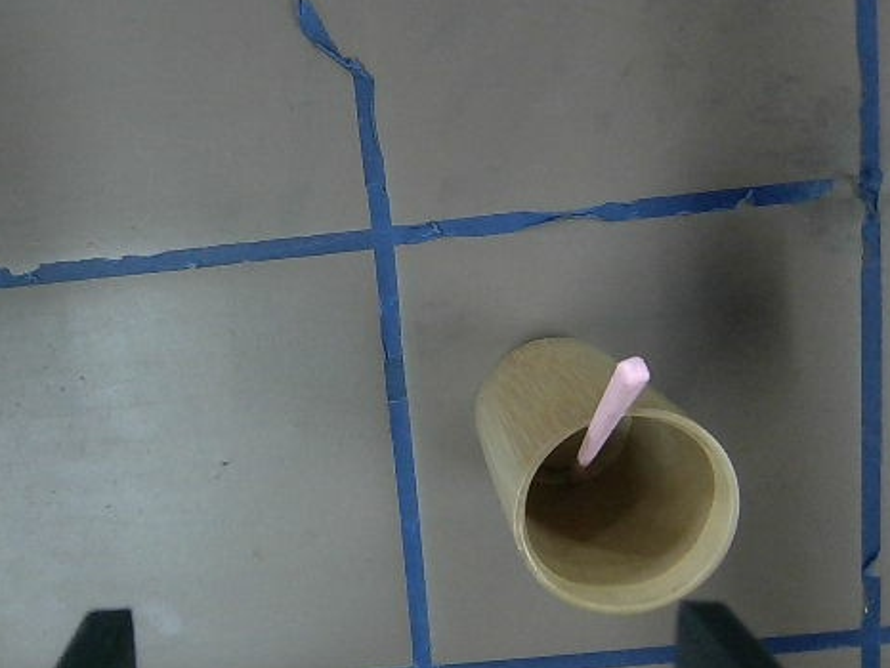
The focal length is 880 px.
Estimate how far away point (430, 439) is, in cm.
45.6
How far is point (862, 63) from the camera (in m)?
0.417
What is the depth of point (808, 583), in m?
0.462
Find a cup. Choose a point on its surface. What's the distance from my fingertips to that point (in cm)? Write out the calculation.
Where the fingertips would meet: pixel (401, 631), depth ≈ 16.0 cm
Cup: pixel (621, 533), depth ≈ 38.3 cm
Ahead = object depth - fingertip depth = 38.3 - 16.0 = 22.3 cm
Right of the fingertips ≈ 11.1 cm
Down from the fingertips ≈ 4.1 cm
Total distance = √(ahead² + right² + down²) = √(22.3² + 11.1² + 4.1²) = 25.2 cm
